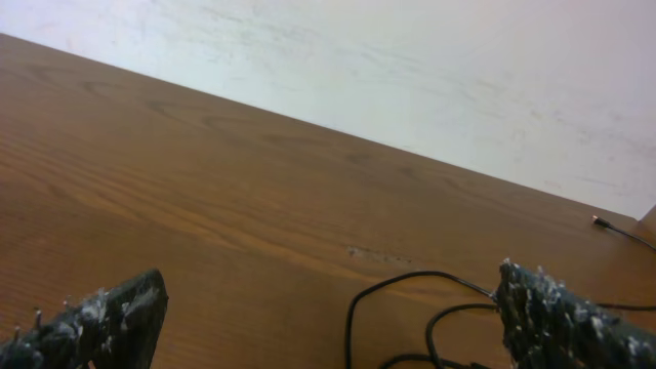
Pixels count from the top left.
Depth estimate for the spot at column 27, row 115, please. about 0.418 meters
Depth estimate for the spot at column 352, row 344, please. about 0.267 meters
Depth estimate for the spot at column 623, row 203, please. about 0.617 meters
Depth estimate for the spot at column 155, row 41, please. about 0.580 meters
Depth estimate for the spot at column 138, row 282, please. about 0.082 meters
